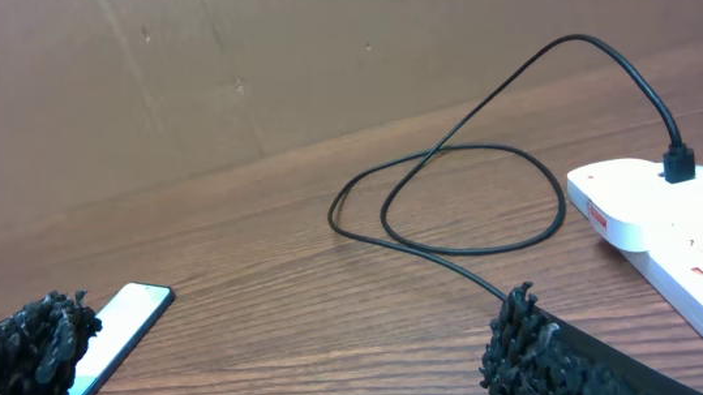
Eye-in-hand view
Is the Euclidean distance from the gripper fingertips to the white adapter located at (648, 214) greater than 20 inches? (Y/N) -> N
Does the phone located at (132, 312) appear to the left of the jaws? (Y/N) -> Y
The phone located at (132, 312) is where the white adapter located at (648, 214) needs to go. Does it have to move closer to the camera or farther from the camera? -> Farther
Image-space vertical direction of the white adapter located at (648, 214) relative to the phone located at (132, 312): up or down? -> Up
